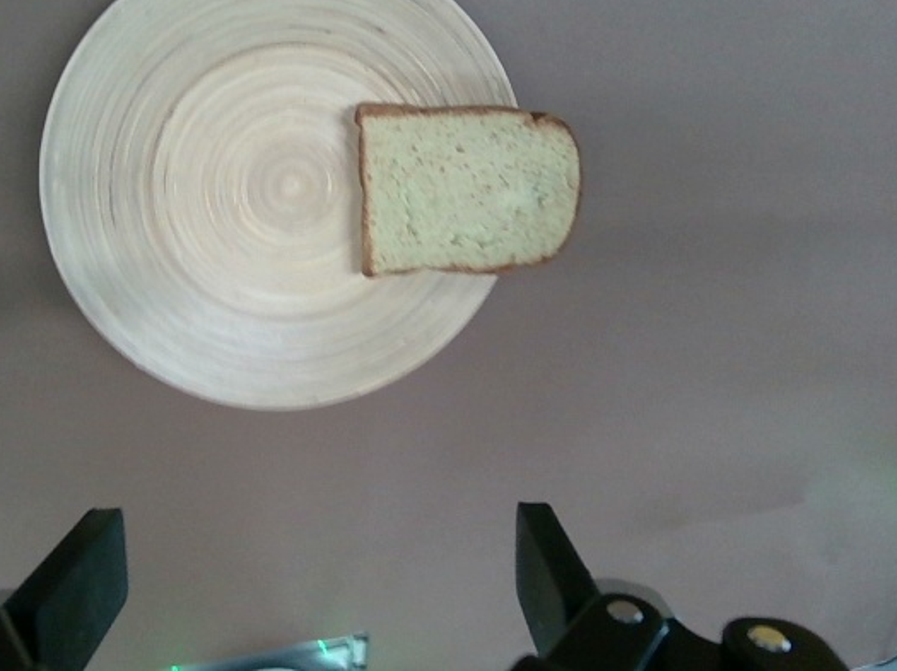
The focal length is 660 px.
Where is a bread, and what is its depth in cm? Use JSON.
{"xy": [472, 188], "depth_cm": 42.9}
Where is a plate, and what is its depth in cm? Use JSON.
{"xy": [202, 183], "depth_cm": 42.5}
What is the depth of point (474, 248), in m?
0.444
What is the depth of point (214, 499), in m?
0.524
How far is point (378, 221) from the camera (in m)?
0.442
